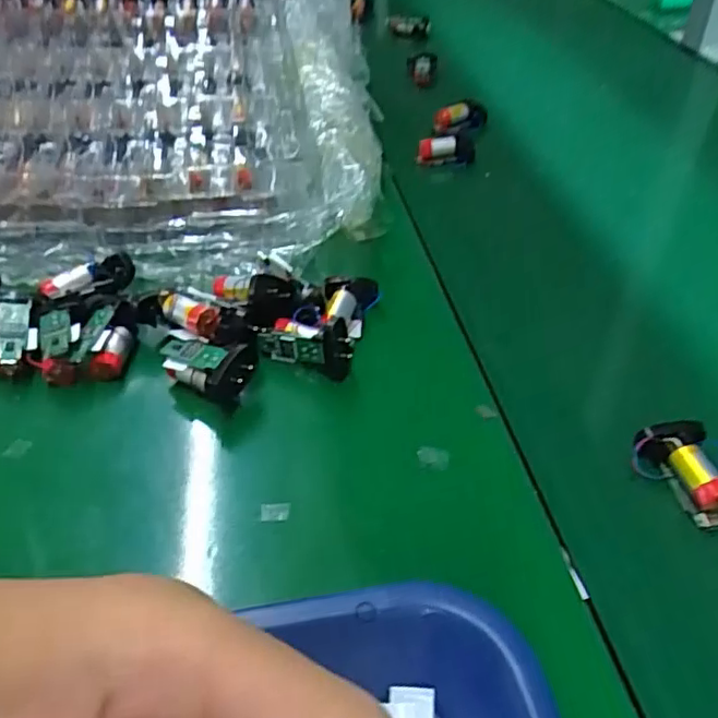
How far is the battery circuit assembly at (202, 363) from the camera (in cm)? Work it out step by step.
Edge pixels: (158, 351), (258, 352)
Actual size ~ 5.2 cm
Size in the image = sqrt((258 - 158)**2 + (352 - 351)**2) = 100 px
Focal length ~ 660 px
Distance from the camera = focal length * actual size / size in the image = 660 * 5.2 / 100 = 34.3 cm
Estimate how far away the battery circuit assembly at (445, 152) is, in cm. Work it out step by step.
Edge pixels: (417, 151), (475, 149)
Actual size ~ 5.0 cm
Size in the image = sqrt((475 - 417)**2 + (151 - 149)**2) = 58 px
Distance from the camera = focal length * actual size / size in the image = 660 * 5.0 / 58 = 56.9 cm
